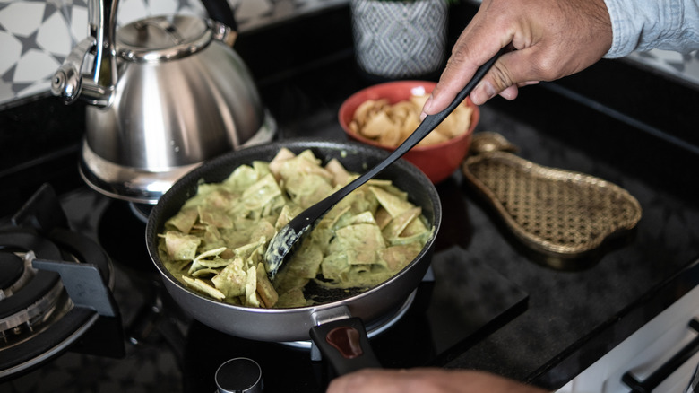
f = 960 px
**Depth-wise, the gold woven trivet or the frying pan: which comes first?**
frying pan

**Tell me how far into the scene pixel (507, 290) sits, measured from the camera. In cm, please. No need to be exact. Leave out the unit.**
91

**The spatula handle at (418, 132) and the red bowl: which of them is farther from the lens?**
red bowl

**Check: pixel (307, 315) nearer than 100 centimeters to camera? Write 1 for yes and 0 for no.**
1

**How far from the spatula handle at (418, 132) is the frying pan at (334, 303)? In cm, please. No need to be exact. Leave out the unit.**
17

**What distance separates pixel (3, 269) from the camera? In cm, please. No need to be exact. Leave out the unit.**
88

